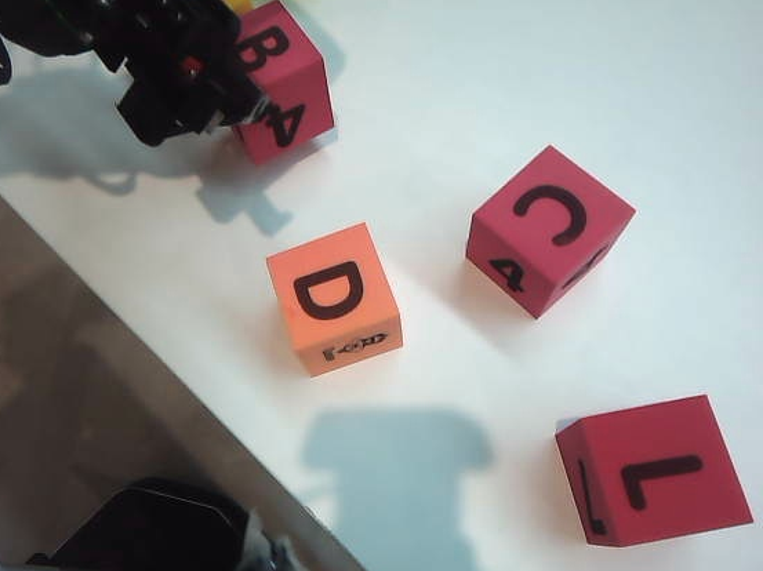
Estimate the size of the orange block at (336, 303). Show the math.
Real size ≈ 6.5 cm
Edges: (315, 240), (356, 360)
Size in pixels = √((356 - 315)² + (360 - 240)²) = 127 px
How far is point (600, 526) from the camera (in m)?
0.260
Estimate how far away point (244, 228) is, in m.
0.362
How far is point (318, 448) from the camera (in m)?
0.316
